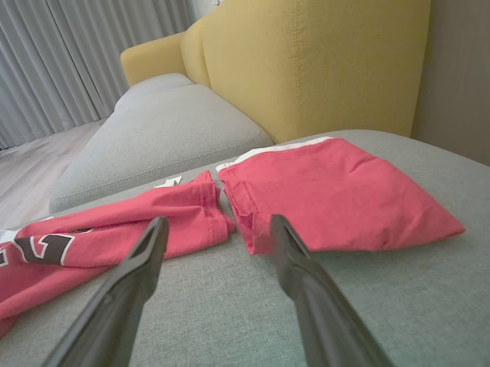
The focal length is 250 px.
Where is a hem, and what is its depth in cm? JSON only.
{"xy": [211, 204], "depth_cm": 25.5}
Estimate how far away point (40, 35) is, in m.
2.79
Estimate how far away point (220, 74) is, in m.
1.09
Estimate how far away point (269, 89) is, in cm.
58.7
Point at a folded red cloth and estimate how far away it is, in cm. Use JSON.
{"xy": [337, 193], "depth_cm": 20.7}
